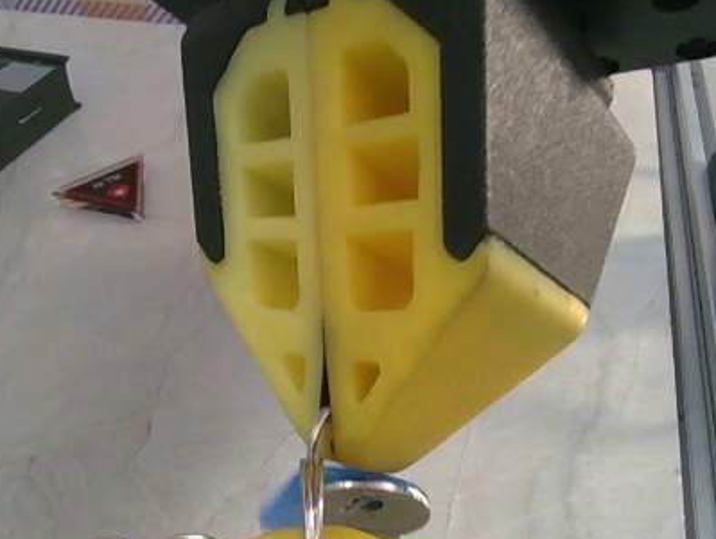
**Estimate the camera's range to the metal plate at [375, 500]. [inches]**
4.3 inches.

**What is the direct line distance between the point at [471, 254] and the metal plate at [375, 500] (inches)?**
1.9 inches.

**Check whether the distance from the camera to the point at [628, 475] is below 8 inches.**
No.

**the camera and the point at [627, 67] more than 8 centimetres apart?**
Yes.

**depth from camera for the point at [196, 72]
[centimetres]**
10.9 centimetres.

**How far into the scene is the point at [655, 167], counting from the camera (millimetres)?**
495 millimetres.

